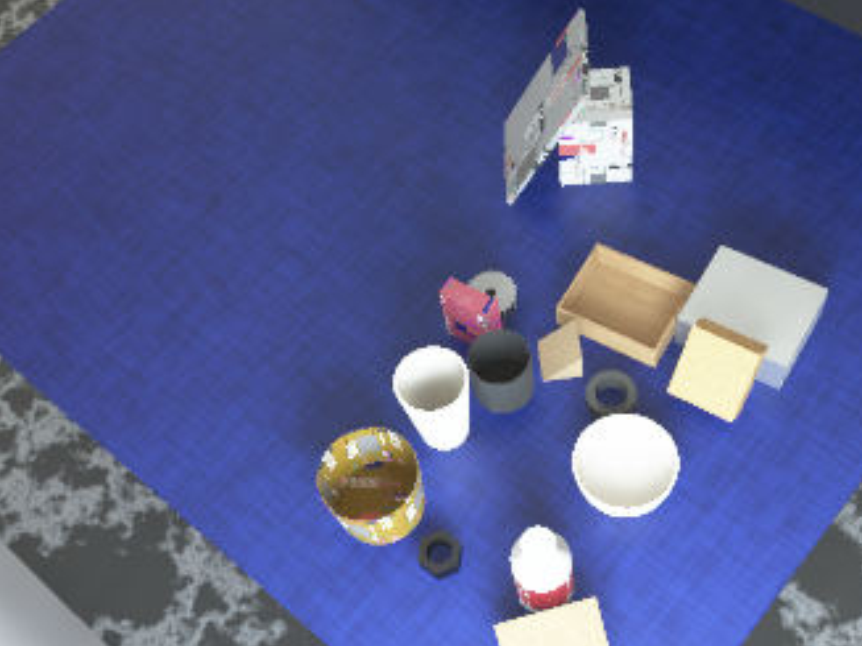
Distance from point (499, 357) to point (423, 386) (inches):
3.9 inches
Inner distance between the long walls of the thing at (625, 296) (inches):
3.3 inches
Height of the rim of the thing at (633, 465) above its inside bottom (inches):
1.3 inches
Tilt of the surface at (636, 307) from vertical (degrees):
90°
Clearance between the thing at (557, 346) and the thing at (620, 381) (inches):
0.6 inches
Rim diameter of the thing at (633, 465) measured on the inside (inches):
3.7 inches
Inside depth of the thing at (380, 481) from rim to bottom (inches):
2.7 inches
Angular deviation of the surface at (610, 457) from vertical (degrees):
89°
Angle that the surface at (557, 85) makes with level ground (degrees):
62°
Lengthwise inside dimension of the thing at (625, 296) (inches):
4.2 inches
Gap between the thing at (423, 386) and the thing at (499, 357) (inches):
0.5 inches
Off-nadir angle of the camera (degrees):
31°
